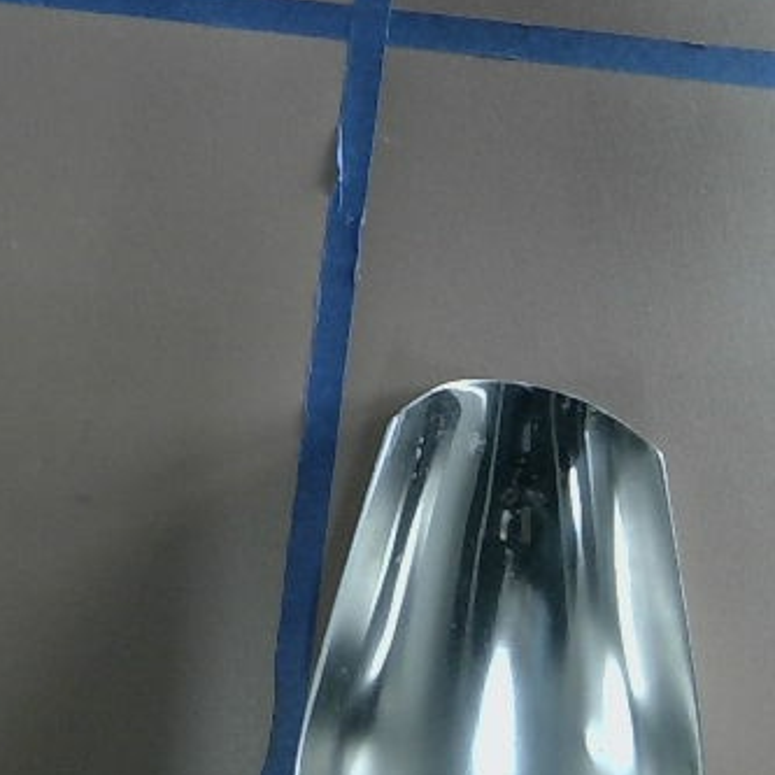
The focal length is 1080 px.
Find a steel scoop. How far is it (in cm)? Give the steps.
Pixel: (508, 669)
Edge pixels: (324, 640), (690, 640)
Size in the image = 690 − 324 = 366 px
Actual size ≈ 9.5 cm
Depth = focal length × actual size ÷ size in the image = 1080 × 9.5 ÷ 366 = 28.0 cm
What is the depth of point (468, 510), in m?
0.28
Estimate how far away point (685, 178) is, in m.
0.29
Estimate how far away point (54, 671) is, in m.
0.30
